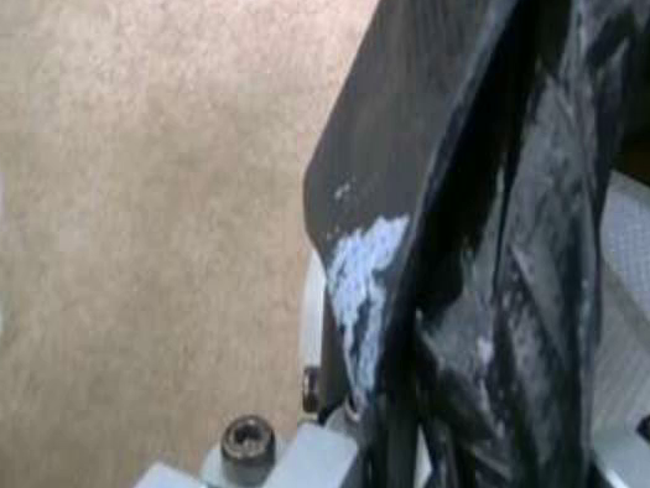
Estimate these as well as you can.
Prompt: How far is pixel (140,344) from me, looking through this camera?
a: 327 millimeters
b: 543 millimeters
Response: b

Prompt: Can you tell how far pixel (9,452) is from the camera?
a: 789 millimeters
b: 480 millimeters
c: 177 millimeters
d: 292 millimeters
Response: b

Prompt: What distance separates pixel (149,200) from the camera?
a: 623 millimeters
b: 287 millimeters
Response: a

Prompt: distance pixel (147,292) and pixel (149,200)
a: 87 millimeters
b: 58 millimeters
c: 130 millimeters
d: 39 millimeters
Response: a

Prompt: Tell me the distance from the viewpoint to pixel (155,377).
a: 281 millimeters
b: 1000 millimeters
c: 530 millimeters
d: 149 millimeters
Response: c

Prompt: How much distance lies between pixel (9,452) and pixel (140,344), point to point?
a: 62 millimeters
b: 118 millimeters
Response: b

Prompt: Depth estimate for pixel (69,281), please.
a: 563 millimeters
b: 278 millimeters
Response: a

